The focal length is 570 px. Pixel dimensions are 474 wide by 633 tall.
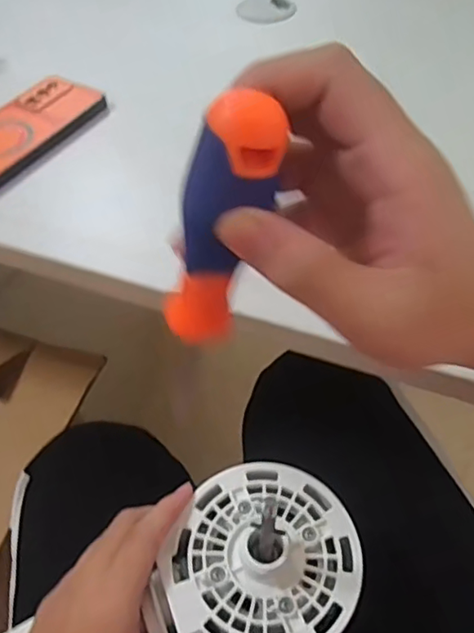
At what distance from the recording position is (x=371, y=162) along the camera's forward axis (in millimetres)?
187

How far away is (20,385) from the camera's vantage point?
64.4cm

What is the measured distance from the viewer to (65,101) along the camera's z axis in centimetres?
53.5

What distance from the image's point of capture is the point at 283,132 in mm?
180

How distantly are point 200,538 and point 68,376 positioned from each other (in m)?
0.371

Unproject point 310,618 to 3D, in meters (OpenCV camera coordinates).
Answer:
(0.042, 0.173, 0.326)

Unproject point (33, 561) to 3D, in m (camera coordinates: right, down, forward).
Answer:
(-0.174, 0.209, 0.484)

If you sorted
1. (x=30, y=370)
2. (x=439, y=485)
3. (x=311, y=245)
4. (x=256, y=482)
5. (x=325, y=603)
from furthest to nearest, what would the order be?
(x=30, y=370), (x=439, y=485), (x=256, y=482), (x=325, y=603), (x=311, y=245)

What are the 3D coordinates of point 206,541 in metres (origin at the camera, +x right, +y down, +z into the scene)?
(-0.019, 0.140, 0.354)

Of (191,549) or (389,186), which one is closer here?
(389,186)

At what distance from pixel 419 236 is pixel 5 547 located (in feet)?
1.610

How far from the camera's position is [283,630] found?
0.322 m

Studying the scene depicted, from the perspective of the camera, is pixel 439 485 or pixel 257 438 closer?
pixel 439 485

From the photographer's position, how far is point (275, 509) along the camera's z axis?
0.365 meters

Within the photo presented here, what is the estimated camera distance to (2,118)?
0.523 metres

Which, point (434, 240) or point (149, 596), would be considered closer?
point (434, 240)

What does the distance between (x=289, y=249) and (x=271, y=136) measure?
0.118ft

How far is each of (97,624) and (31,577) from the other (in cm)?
20.6

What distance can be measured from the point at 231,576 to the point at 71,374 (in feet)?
1.309

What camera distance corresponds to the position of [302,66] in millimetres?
184

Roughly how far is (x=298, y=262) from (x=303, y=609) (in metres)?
0.236

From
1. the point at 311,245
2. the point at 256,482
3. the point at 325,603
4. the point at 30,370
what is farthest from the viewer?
the point at 30,370

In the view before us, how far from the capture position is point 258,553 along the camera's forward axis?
32.5 centimetres
